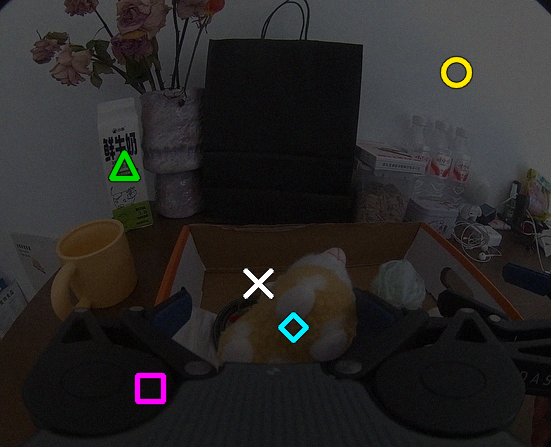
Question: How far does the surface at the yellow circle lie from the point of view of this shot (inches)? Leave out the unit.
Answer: 15.7

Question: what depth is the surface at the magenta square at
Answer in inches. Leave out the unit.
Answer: 1.8

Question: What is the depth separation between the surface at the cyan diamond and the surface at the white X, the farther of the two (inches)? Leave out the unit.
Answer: 7.9

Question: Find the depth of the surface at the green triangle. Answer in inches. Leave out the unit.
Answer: 14.6

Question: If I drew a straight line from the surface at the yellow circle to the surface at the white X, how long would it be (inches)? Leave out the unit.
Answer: 24.6

